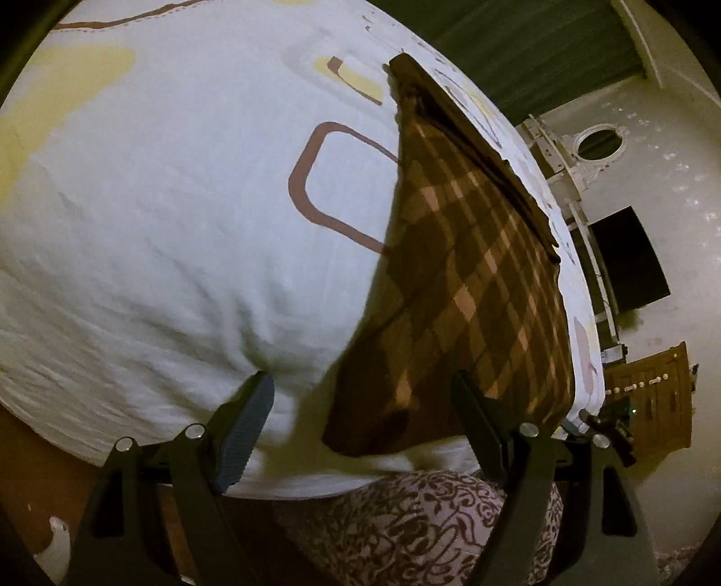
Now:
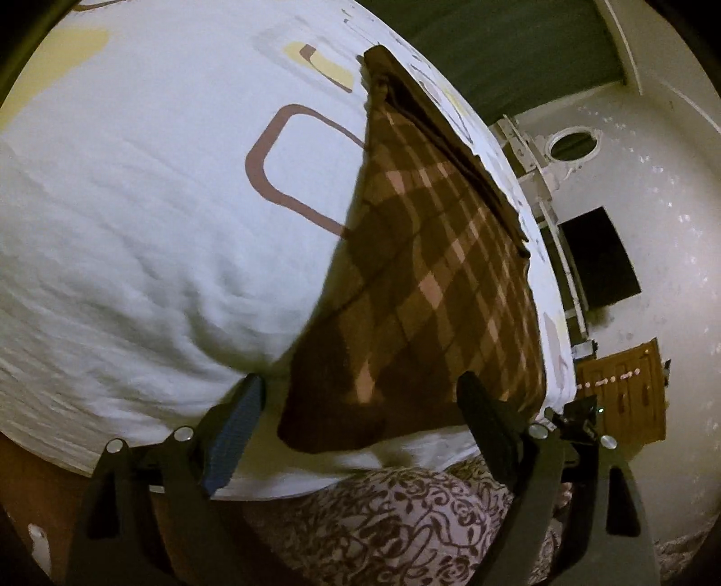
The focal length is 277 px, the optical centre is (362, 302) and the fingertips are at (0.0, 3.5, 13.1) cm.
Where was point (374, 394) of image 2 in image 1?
[411, 402]
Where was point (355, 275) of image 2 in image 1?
[395, 293]
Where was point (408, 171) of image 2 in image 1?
[440, 185]
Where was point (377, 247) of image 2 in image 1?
[415, 266]
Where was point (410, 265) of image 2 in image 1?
[445, 280]
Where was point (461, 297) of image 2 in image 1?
[492, 309]
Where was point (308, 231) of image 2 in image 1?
[351, 252]
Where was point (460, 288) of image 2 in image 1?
[492, 299]
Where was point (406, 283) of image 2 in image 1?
[442, 298]
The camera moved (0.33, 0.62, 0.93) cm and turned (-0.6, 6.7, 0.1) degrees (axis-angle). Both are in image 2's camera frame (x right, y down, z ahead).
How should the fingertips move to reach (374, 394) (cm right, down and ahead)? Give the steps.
Match in image 1: (411, 402)
Lens distortion: small
Without the rotation = (411, 402) rotated by (0.6, -6.7, -0.1) degrees = (378, 397)
Disparity in x = 378 − 374 = 4 px, too small to triangulate
Estimated depth ≈ 11.9 cm
Right of the camera = (x − centre x) × depth / focal length = (374 − 362) × 11.9 / 277 = 0.5 cm
Down from the camera = (y − centre y) × depth / focal length = (394 − 302) × 11.9 / 277 = 4.0 cm
From the fingertips = (right, down, depth) − fingertips = (0.5, 4.0, 11.9) − (0.0, 3.5, 13.1) = (0.5, 0.5, -1.2) cm
Between the fingers? yes
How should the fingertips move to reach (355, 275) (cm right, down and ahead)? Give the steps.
Match in image 1: (395, 293)
Lens distortion: small
Without the rotation = (395, 293) rotated by (0.6, -6.7, -0.1) degrees = (362, 290)
Disparity in y = 290 − 275 = 15 px
Pixels from centre = 290 − 302 = -12 px
Depth = (focal length × move down − pixels from centre × move ahead) / disparity = (277 × 0.62 − (-12) × 0.93) / 15 = (171.74 − (-11.16)) / 15 = 182.9 / 15 = 12.2 cm
Right of the camera = (x − centre x) × depth / focal length = (355 − 362) × 12.2 / 277 = -0.3 cm
Down from the camera = (y − centre y) × depth / focal length = (275 − 302) × 12.2 / 277 = -1.2 cm
From the fingertips = (right, down, depth) − fingertips = (-0.3, -1.2, 12.2) − (0.0, 3.5, 13.1) = (-0.3, -4.7, -0.9) cm
Between the fingers? no
